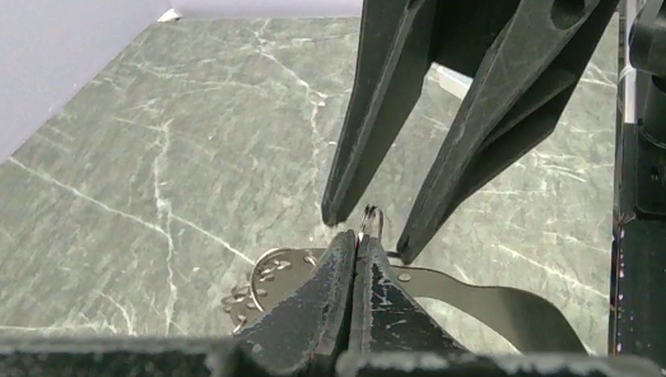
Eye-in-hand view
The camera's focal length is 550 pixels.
### If you measured straight from the spot at (619, 236) to the spot at (636, 75) with a ruler, what would you get (cm)?
21.1 centimetres

### If you measured straight from the spot at (338, 115) to the spot at (478, 203) with a ruler, what would you get (cm)?
20.8 centimetres

### If you measured straight from the spot at (484, 349) to the spot at (173, 298) with a ruler, what would you get (cm)?
26.9 centimetres

### Give me the depth of the spot at (619, 236). Report lengths in cm.
41.5 centimetres

### Along the optical axis, what's the offset from the spot at (484, 349) to the spot at (636, 75) (cm)?
15.3 centimetres

